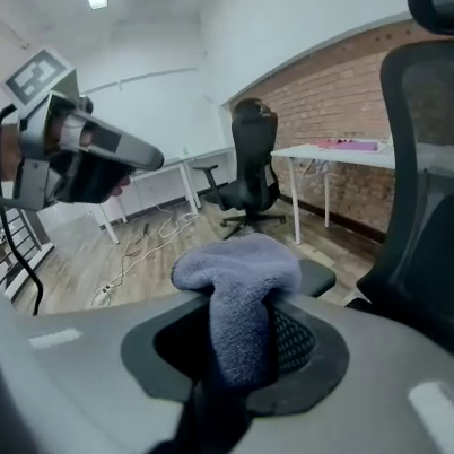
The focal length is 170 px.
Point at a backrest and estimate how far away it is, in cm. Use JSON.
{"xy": [253, 128], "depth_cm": 101.6}
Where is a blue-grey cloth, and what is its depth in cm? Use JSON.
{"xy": [241, 314], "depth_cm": 7.8}
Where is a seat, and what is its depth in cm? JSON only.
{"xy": [253, 192], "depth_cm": 117.4}
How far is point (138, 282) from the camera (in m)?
1.19
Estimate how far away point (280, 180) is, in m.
2.00
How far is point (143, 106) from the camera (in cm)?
211.3
